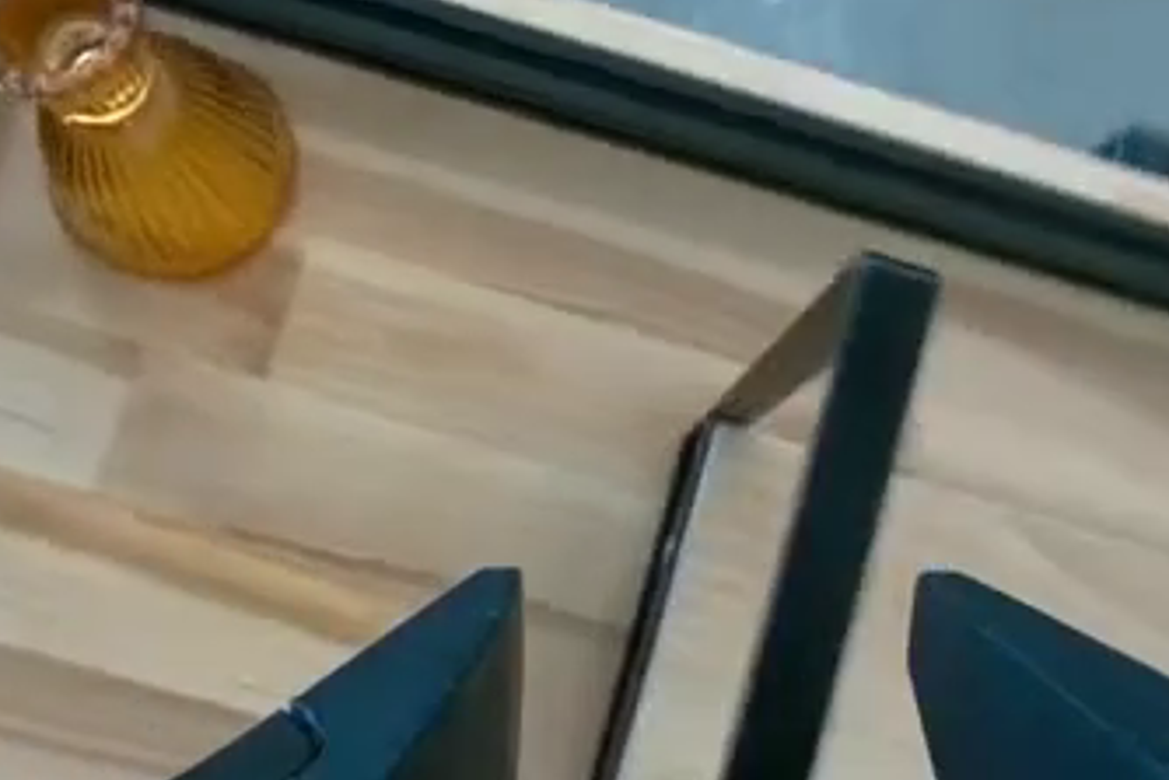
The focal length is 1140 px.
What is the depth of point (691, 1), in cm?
124.3
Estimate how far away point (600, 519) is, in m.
0.318
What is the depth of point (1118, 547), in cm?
32.8
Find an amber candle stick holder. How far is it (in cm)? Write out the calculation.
Pixel: (169, 148)
Endpoints: (49, 180), (176, 35)
Apparent size = sqrt((176 - 49)^2 + (180 - 35)^2) = 193 px
True size ≈ 5.3 cm
Depth = focal length * true size / apparent size = 1140 * 5.3 / 193 = 31.3 cm
